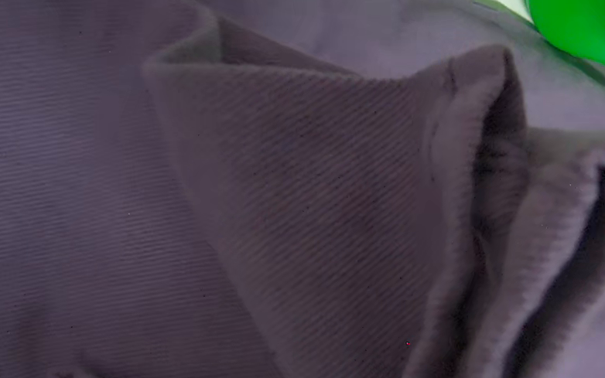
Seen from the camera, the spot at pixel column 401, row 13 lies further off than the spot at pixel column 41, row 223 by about 6.3 cm.
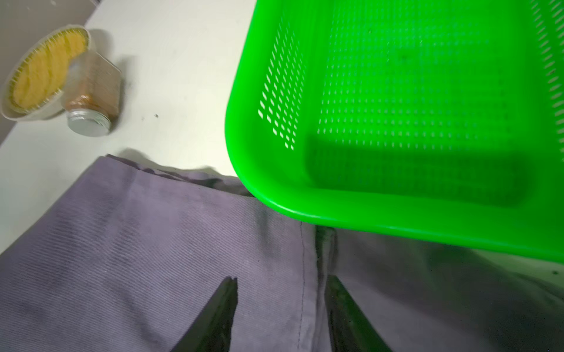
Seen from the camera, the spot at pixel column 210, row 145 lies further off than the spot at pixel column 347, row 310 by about 17.4 cm.
